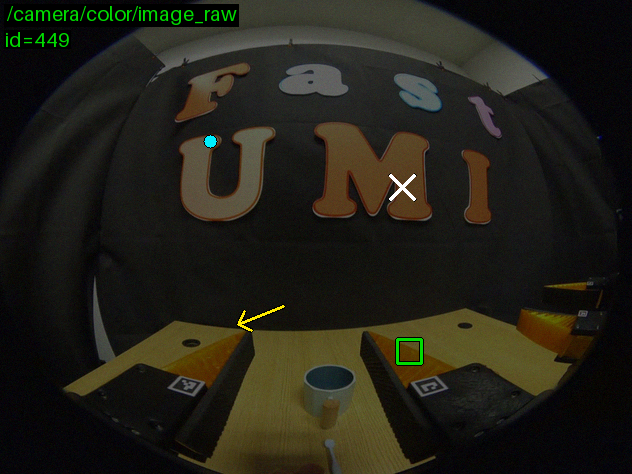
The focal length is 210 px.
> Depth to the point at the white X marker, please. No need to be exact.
0.57 m
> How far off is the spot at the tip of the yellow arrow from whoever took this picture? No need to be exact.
0.61 m
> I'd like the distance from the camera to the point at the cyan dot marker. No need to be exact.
0.55 m
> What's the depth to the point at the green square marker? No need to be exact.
0.10 m
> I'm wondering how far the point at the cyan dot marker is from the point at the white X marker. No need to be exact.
0.59 m
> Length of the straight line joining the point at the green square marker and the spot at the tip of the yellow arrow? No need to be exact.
0.64 m
